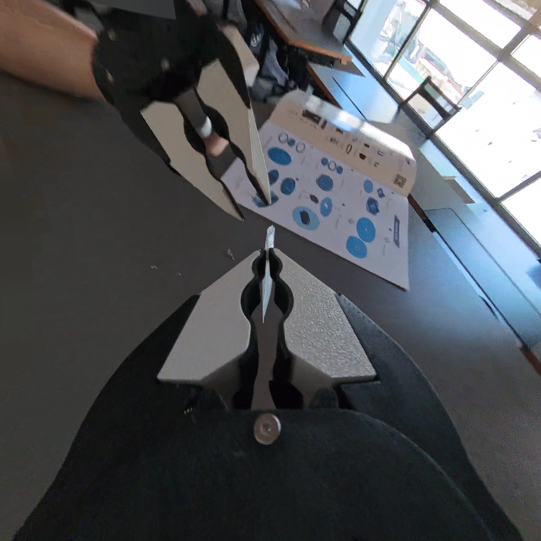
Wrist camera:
Need depth of pixel 497,206 from the camera.
A) 262.8 centimeters
B) 184.4 centimeters
C) 129.4 centimeters
Answer: A) 262.8 centimeters
What is the distance between the camera and pixel 515,27?
A) 119.6 centimeters
B) 228.9 centimeters
Answer: B) 228.9 centimeters
Which object has the greater depth, pixel 11,449 or pixel 65,41?
A) pixel 11,449
B) pixel 65,41
Answer: B) pixel 65,41
how far away is pixel 515,27 from pixel 220,59
A) 631.4 centimeters
B) 401.5 centimeters
Answer: B) 401.5 centimeters
